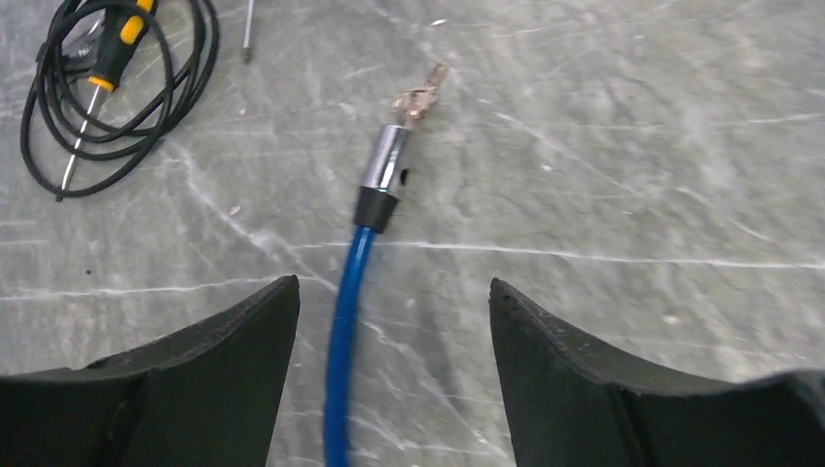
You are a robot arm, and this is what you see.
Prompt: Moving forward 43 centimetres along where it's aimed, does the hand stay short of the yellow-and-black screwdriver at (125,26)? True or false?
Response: False.

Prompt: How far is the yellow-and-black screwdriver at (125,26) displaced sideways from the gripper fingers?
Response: Left 23.1 centimetres.

